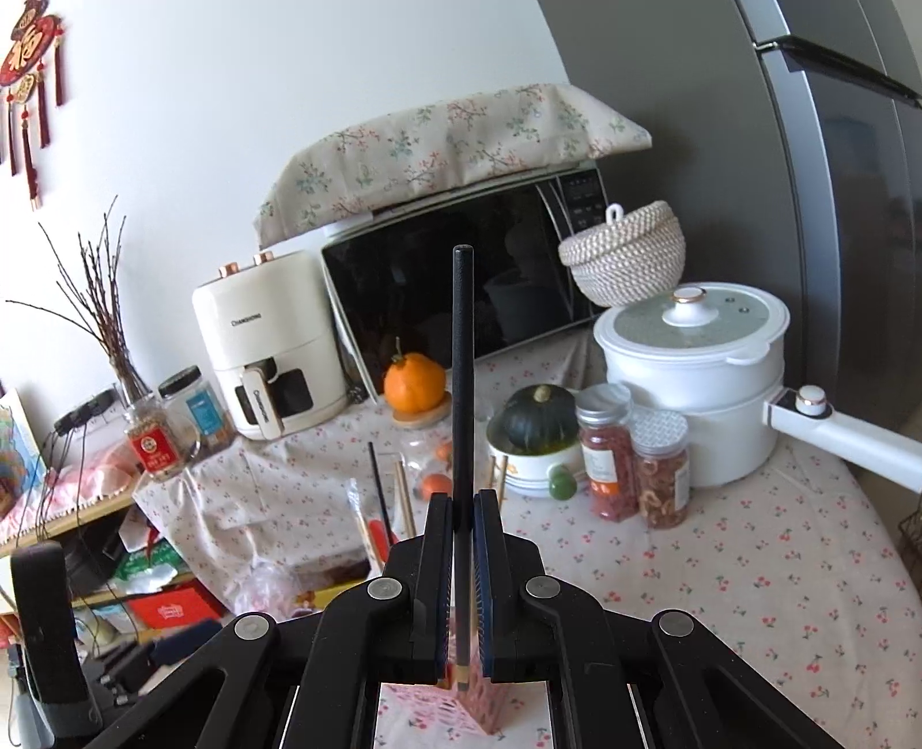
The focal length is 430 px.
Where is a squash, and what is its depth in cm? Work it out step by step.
Pixel: (414, 381)
Opposite edges: (405, 412), (424, 355)
Apparent span = sqrt((424 - 405)**2 + (412 - 355)**2) = 60 px
Physical span ~ 7.5 cm
Distance from the camera = focal length * physical span / apparent span = 430 * 7.5 / 60 = 53.8 cm
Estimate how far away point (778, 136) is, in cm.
39.3
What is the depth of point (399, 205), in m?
0.562
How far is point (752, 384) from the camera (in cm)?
35.3
